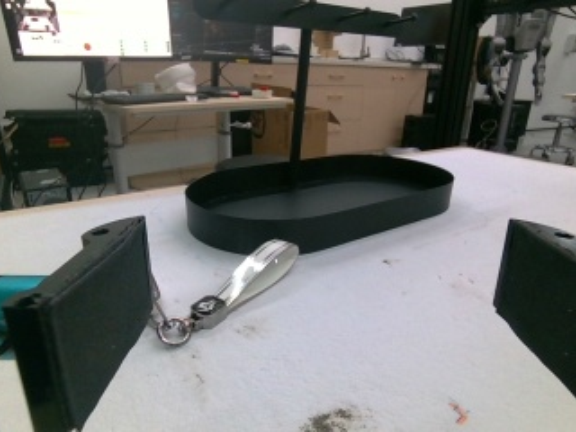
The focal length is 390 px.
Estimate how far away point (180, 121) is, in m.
2.288
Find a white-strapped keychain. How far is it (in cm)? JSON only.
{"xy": [267, 265], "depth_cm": 25.1}
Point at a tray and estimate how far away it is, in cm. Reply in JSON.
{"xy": [317, 202], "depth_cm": 41.5}
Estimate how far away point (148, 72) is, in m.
1.998
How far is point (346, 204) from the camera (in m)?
0.413
